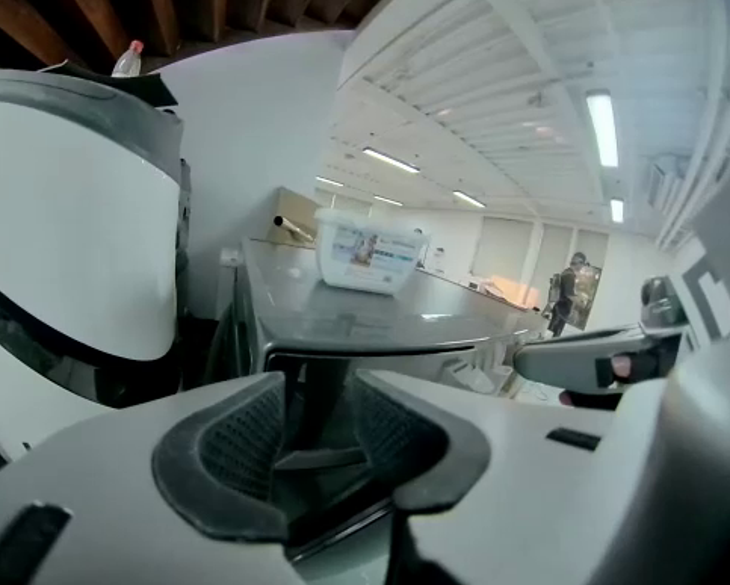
- From the camera, how far is pixel (298, 256), in centimeters? Digits only.
= 47.4
- Which is at less depth: pixel (268, 94) or pixel (290, 239)?
= pixel (290, 239)
- what's the real distance pixel (319, 74) to pixel (290, 239)
Use centimeters. Digits only.
= 131.6
- Find the depth of pixel (374, 256). Use centimeters. Digits only.
= 30.4
- How far is pixel (200, 245) located from pixel (268, 94), in centimeters? Digits only.
= 106.0
- Distance from pixel (286, 144) to pixel (374, 256), in centimeters? Digits only.
= 138.8
- Along the viewing direction, how far away is pixel (200, 245), in centimeters? Digits only.
= 113.9
- what is distance of pixel (319, 74) to the camera
Use centimeters. Digits only.
= 114.1
